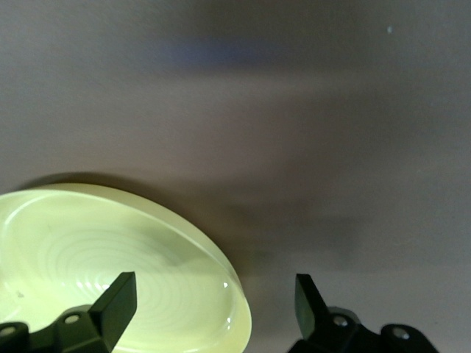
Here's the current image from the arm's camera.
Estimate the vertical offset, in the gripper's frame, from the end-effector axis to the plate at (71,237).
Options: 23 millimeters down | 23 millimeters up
23 millimeters up
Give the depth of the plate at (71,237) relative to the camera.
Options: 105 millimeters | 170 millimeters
170 millimeters
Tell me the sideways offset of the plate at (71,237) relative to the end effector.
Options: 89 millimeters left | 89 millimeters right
89 millimeters left
